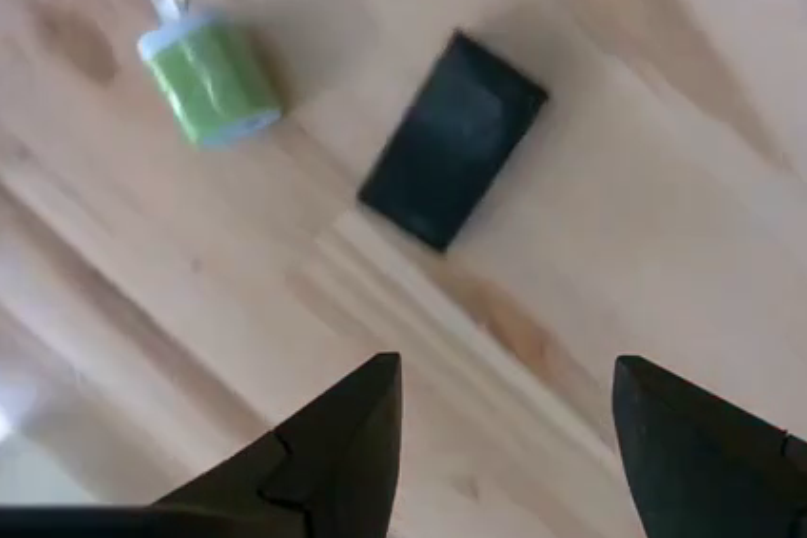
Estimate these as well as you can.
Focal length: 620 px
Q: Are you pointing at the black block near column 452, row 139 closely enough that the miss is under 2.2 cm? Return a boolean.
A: False
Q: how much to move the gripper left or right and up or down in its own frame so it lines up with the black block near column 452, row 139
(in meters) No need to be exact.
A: Left 0.01 m; up 0.03 m.
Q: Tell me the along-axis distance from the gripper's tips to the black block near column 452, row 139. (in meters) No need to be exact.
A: 0.10 m.
